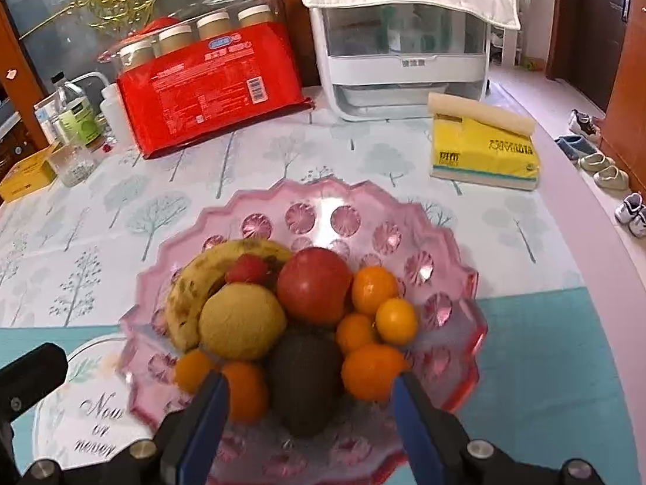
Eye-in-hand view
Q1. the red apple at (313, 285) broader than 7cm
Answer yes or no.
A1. No.

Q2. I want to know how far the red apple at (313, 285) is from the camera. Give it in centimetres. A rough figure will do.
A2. Approx. 27cm.

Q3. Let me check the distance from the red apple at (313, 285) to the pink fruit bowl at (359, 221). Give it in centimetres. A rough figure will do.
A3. Approx. 9cm.

